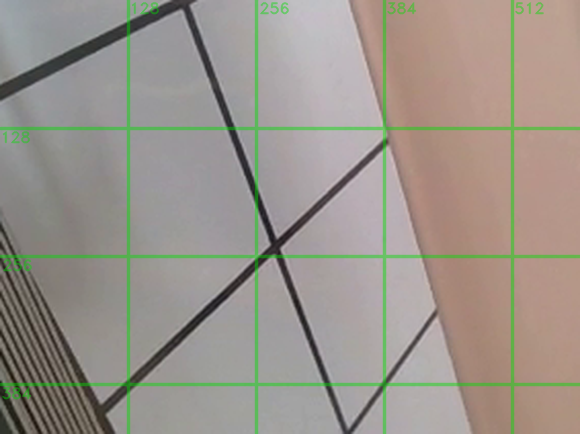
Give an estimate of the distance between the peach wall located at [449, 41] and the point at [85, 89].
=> 185 millimetres
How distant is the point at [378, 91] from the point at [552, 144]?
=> 84 millimetres
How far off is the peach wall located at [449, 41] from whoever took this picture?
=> 369 millimetres
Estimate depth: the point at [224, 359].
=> 298 millimetres
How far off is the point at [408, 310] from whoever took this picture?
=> 402 millimetres
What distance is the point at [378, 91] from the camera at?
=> 382 millimetres
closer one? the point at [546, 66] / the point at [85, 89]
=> The point at [85, 89]
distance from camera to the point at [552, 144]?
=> 369 millimetres
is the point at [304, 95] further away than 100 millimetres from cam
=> Yes
